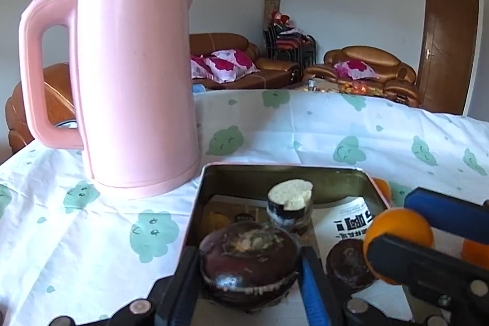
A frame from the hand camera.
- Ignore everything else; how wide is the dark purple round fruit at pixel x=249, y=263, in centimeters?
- 4.0cm wide.
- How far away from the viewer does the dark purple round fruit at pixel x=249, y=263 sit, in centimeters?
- Somewhere near 10.0cm.
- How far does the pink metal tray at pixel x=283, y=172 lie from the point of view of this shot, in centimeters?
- It's roughly 24.6cm from the lens.
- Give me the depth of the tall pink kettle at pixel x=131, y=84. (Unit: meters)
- 0.225m, roughly.
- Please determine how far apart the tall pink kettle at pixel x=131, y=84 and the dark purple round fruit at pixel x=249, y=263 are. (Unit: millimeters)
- approx 205mm
